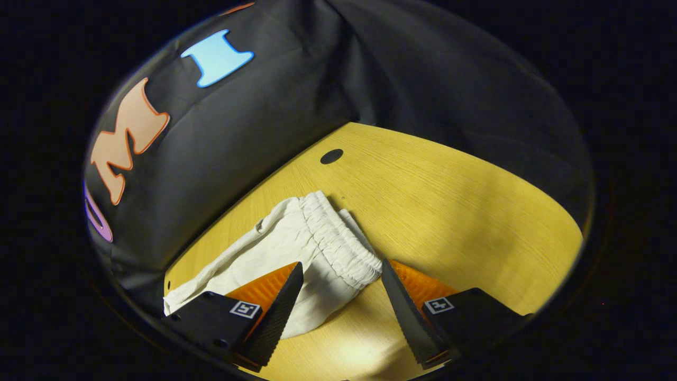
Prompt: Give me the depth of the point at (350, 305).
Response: 12.8 cm

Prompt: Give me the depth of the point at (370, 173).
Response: 26.5 cm

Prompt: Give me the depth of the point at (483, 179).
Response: 15.6 cm

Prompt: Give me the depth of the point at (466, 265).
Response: 10.7 cm

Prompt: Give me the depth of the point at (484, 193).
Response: 14.4 cm

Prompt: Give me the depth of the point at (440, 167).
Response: 20.5 cm

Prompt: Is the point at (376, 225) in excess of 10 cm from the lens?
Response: yes

